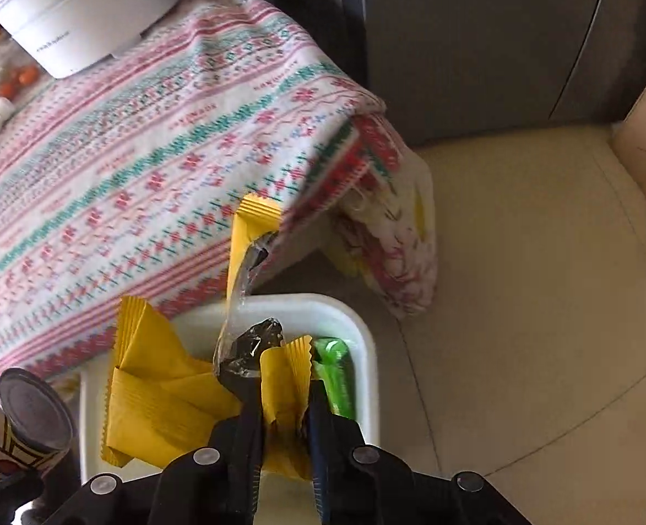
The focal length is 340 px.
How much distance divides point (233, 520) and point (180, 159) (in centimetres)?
21.8

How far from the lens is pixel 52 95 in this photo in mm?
313

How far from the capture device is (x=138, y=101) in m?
0.254

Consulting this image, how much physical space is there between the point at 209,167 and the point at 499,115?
0.539m

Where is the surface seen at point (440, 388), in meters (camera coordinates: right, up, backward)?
(0.169, -0.170, -0.431)

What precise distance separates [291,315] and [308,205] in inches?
3.11

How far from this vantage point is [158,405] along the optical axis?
0.099 m

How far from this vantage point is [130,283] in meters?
0.181

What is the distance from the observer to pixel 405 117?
0.474 m

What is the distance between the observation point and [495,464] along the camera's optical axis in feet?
1.258

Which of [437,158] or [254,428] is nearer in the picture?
[254,428]

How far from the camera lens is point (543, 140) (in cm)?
58.2

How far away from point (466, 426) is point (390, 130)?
1.306ft

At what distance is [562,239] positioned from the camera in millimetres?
502

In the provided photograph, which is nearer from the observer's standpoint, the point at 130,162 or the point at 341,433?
the point at 341,433

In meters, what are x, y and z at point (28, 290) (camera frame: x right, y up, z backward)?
(-0.232, -0.014, -0.194)

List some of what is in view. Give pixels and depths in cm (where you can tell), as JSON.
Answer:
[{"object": "crumpled yellow wrapper", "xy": [284, 386], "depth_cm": 10.3}, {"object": "can", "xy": [14, 436]}, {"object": "dark fridge", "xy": [477, 28]}]

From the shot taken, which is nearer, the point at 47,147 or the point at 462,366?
the point at 47,147
